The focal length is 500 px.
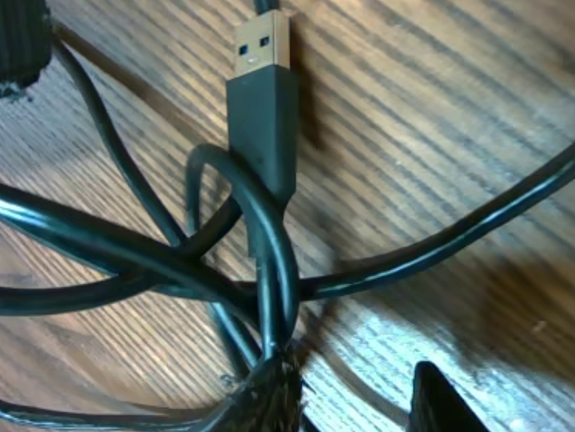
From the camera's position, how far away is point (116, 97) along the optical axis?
146mm

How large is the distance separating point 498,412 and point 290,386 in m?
0.050

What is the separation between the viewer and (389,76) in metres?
0.100

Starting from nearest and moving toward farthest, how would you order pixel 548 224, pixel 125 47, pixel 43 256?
pixel 548 224 → pixel 125 47 → pixel 43 256

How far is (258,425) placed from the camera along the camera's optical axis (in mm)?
69

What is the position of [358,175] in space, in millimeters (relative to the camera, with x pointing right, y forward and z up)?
(16, 109, 9)

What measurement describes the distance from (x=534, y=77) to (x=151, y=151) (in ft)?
0.329

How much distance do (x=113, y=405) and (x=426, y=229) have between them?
5.13 inches

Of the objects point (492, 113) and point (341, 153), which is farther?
point (341, 153)

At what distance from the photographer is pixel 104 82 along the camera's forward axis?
148mm

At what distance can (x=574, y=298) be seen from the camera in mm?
88

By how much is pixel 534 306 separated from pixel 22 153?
0.162m

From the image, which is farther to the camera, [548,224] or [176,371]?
[176,371]

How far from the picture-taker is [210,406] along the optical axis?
0.151 meters

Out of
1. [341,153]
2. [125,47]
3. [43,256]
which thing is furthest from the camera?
[43,256]

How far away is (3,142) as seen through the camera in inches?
7.13

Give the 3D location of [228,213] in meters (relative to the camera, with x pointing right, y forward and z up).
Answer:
(-0.012, 0.113, 0.001)

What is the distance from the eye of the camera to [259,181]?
10.2cm

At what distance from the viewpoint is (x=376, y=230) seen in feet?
0.357

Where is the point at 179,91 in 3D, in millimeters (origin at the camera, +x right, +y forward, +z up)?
(-27, 133, 32)

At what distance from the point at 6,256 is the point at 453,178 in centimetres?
16.7

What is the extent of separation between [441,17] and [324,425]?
101 millimetres
